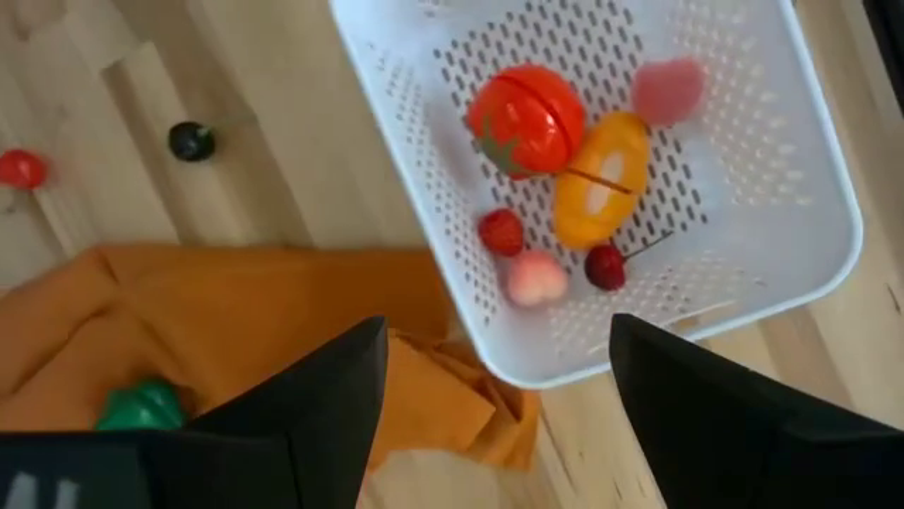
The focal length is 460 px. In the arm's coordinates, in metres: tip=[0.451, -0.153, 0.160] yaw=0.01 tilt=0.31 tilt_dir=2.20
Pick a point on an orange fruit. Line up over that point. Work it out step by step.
Orange fruit: pixel (601, 178)
Spot straight below the gripper: (530, 263)
Error right in the image: about 0.033 m
Error up in the image: about 0.043 m
Image right, in the arm's axes = (cos(yaw), sin(yaw)) = (cos(0.01), sin(0.01)) = (1.000, 0.010)
Image up, in the arm's axes = (-sin(yaw), cos(yaw)) = (-0.010, 1.000)
Move = error right * image right + error up * image up = 0.033 * (1.000, 0.010) + 0.043 * (-0.010, 1.000) = (0.033, 0.043) m
New position = tip + move = (0.451, -0.153) + (0.033, 0.043) = (0.484, -0.110) m
Distance to move = sqrt(0.033^2 + 0.043^2) = 0.054 m
Already lined up (within 0.02 m)? 0.054 >= 0.02, so no
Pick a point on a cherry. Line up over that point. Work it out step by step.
Cherry: pixel (605, 266)
Spot straight below the gripper: (530, 263)
Error right in the image: about 0.039 m
Error up in the image: about -0.001 m
Image right, in the arm's axes = (cos(yaw), sin(yaw)) = (cos(0.01), sin(0.01)) = (1.000, 0.010)
Image up, in the arm's axes = (-sin(yaw), cos(yaw)) = (-0.010, 1.000)
Move = error right * image right + error up * image up = 0.039 * (1.000, 0.010) + (-0.001) * (-0.010, 1.000) = (0.039, -0.001) m
New position = tip + move = (0.451, -0.153) + (0.039, -0.001) = (0.490, -0.154) m
Distance to move = sqrt(0.039^2 + (-0.001)^2) = 0.039 m
Already lined up (within 0.02 m)? 0.039 >= 0.02, so no
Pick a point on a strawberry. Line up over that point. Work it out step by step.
Strawberry: pixel (500, 231)
Spot straight below the gripper: (530, 263)
Error right in the image: about -0.016 m
Error up in the image: about 0.017 m
Image right, in the arm's axes = (cos(yaw), sin(yaw)) = (cos(0.01), sin(0.01)) = (1.000, 0.010)
Image up, in the arm's axes = (-sin(yaw), cos(yaw)) = (-0.010, 1.000)
Move = error right * image right + error up * image up = -0.016 * (1.000, 0.010) + 0.017 * (-0.010, 1.000) = (-0.016, 0.017) m
New position = tip + move = (0.451, -0.153) + (-0.016, 0.017) = (0.435, -0.136) m
Distance to move = sqrt((-0.016)^2 + 0.017^2) = 0.023 m
Already lined up (within 0.02 m)? 0.023 >= 0.02, so no
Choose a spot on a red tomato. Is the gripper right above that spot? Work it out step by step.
Red tomato: pixel (526, 120)
Spot straight below the gripper: (530, 263)
Error right in the image: about -0.001 m
Error up in the image: about 0.068 m
Image right, in the arm's axes = (cos(yaw), sin(yaw)) = (cos(0.01), sin(0.01)) = (1.000, 0.010)
Image up, in the arm's axes = (-sin(yaw), cos(yaw)) = (-0.010, 1.000)
Move = error right * image right + error up * image up = -0.001 * (1.000, 0.010) + 0.068 * (-0.010, 1.000) = (-0.002, 0.068) m
New position = tip + move = (0.451, -0.153) + (-0.002, 0.068) = (0.449, -0.085) m
Distance to move = sqrt((-0.002)^2 + 0.068^2) = 0.068 m
Lined up (within 0.02 m)? 0.068 >= 0.02, so no
